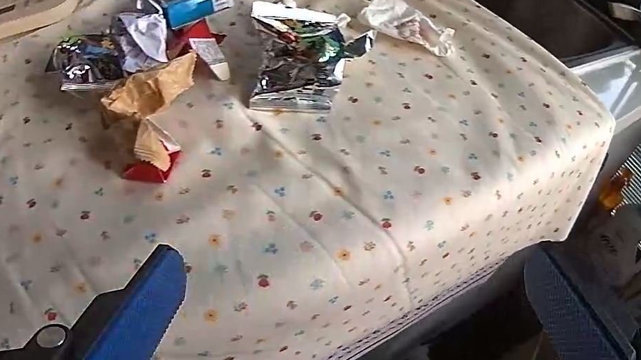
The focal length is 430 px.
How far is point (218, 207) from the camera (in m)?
0.26
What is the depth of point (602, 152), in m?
0.42
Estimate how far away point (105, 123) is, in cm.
27.1
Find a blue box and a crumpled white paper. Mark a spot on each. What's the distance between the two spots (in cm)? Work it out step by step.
Blue box: at (198, 4), depth ≈ 34.6 cm
Crumpled white paper: at (406, 24), depth ≈ 43.6 cm
Offset across the image ≈ 19.0 cm
Depth offset = 43.6 - 34.6 = 9.0 cm
Distance = sqrt(offset across the image^2 + depth offset^2) = sqrt(19.0^2 + 9.0^2) = 21.0 cm
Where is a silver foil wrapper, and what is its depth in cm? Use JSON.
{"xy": [302, 62], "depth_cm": 32.9}
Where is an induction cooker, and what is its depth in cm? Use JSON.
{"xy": [12, 3], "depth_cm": 34.3}
